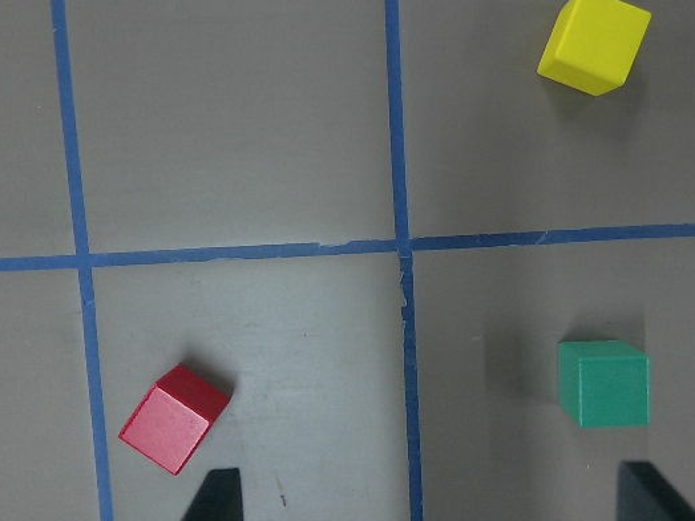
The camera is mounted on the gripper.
- For this image, determine the depth of pixel (197, 35).
- around 0.447 m
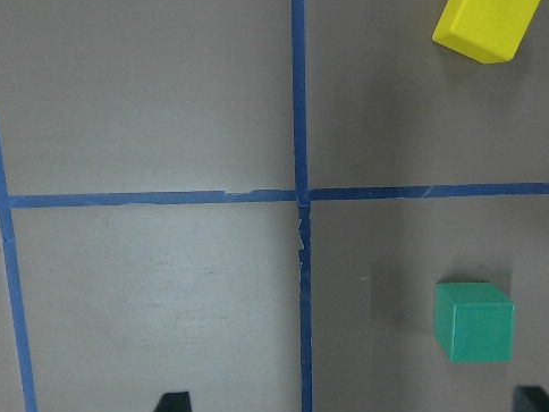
- For this image, determine the depth of pixel (500, 59).
- around 0.366 m
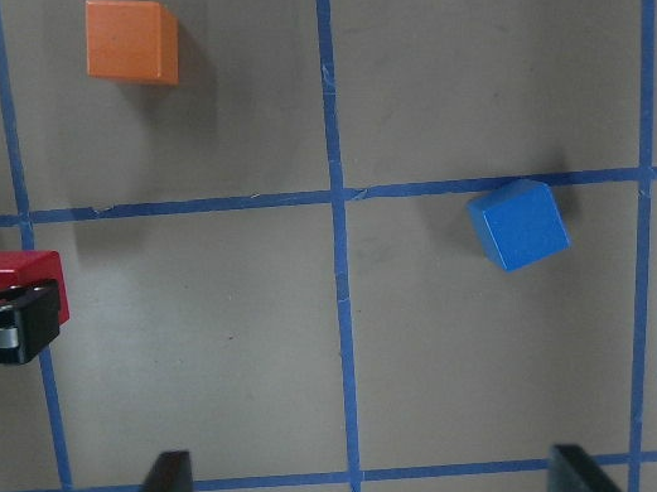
- For this image, determine the depth of pixel (411, 240).
- around 0.459 m
